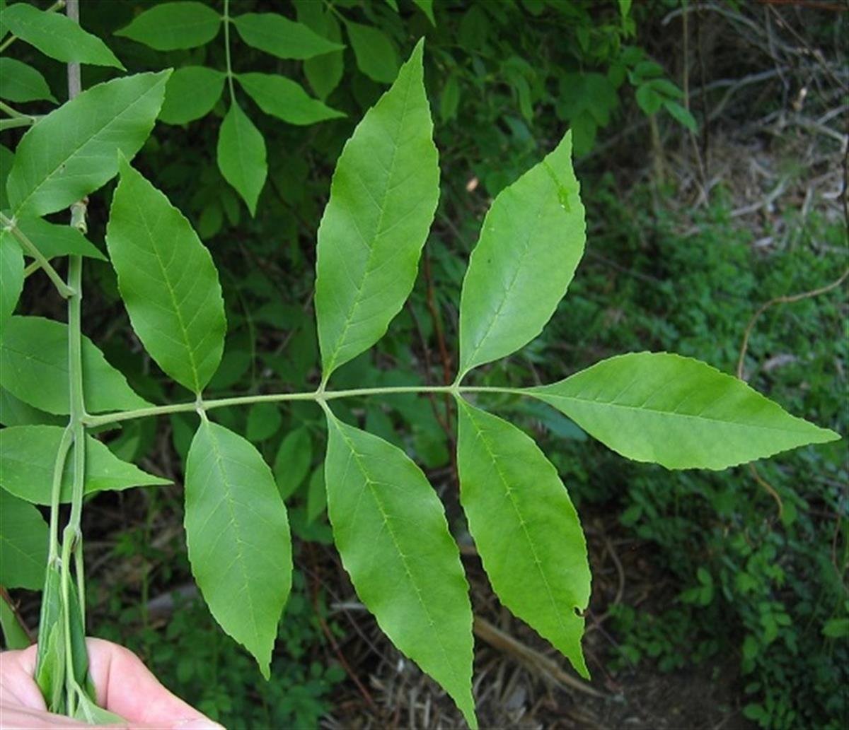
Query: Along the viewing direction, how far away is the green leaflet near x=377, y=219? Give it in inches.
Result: The depth is 17.3in.
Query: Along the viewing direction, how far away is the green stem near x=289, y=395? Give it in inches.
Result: The depth is 17.7in.
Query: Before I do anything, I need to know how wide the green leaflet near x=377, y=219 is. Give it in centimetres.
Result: Close to 3.0cm.
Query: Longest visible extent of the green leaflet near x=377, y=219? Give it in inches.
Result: I'd guess 4.0in.
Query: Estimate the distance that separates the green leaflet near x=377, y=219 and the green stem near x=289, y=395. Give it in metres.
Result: About 0.059m.
